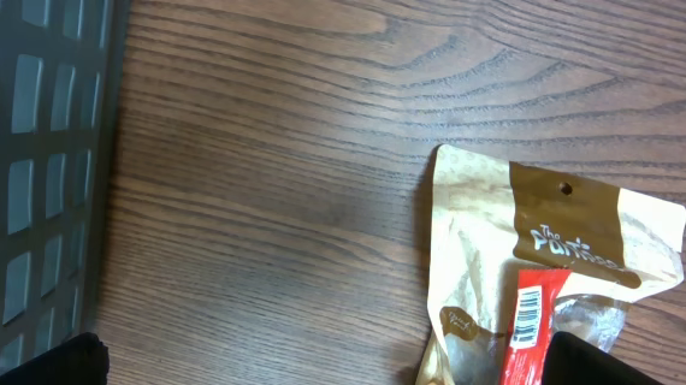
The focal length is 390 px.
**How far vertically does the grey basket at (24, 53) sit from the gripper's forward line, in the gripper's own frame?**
Moving 6.5 cm up aligns it.

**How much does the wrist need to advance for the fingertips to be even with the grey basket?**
Looks like 7.1 cm.

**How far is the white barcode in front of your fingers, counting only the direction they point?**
Roughly 9.1 cm ahead of the tips.

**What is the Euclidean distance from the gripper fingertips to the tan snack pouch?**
Around 17.1 cm, I'd say.

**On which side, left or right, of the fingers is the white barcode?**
That's right.

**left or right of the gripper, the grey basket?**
Left, judging by the image.

